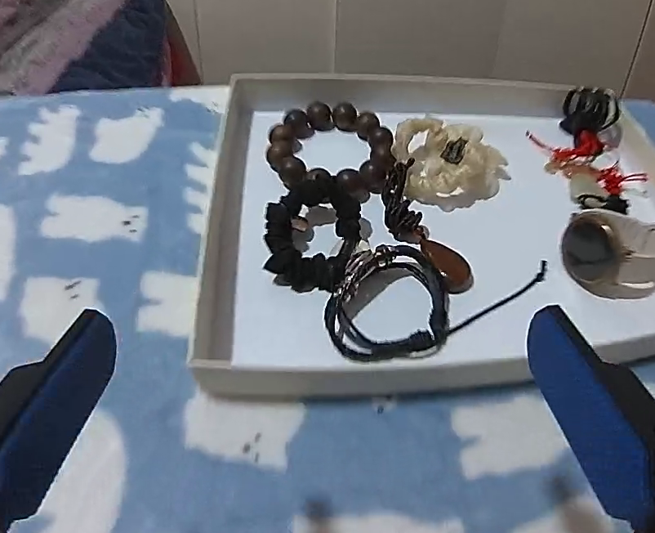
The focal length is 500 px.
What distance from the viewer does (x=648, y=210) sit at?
1.102ft

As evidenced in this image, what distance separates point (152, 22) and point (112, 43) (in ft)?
0.367

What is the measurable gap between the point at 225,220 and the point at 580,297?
0.226 m

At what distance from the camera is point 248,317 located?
0.895 feet

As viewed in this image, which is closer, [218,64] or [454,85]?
[454,85]

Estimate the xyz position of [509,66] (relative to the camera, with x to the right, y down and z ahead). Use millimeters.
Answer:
(459, -482, 1127)

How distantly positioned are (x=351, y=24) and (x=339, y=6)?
5.5 centimetres

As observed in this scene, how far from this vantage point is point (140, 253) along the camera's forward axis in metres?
0.292

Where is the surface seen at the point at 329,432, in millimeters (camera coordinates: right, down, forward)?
(1, 81, 236)

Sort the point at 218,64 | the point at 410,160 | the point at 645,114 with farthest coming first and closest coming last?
the point at 218,64
the point at 645,114
the point at 410,160

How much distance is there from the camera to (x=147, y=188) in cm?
32.5

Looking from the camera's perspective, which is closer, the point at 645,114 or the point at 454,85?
the point at 454,85

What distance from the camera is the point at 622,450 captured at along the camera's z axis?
0.071 m

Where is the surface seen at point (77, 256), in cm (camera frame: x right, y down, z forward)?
(-15.3, -0.1, 28.6)

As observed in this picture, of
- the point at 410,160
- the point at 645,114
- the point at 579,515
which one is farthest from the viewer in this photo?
the point at 645,114

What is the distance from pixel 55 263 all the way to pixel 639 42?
1.372 metres

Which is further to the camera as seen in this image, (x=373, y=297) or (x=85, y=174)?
(x=85, y=174)

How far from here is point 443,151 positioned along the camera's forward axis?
0.345 metres

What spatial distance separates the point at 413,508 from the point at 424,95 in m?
0.301

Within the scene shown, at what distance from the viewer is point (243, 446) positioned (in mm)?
229

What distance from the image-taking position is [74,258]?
0.934 feet

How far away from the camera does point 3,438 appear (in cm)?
6.6

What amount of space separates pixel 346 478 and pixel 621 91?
4.448 feet
